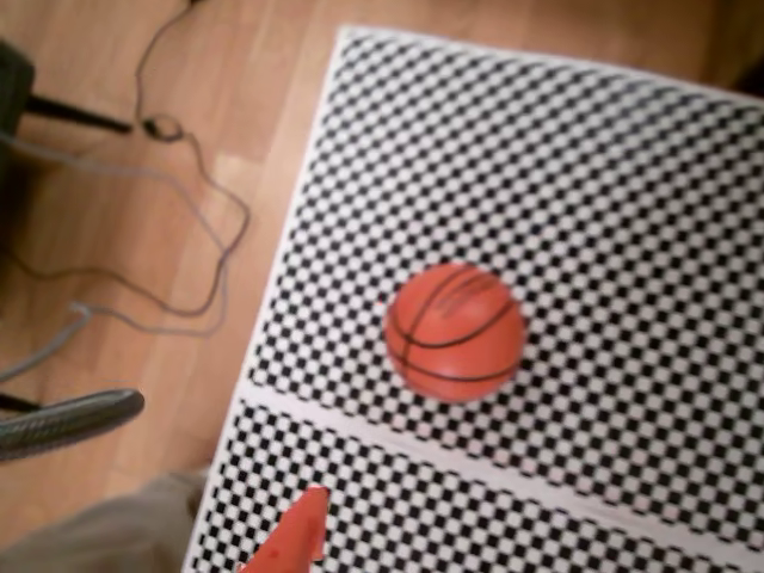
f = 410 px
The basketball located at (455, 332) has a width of 55 millimeters.
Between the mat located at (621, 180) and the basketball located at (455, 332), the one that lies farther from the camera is the mat.
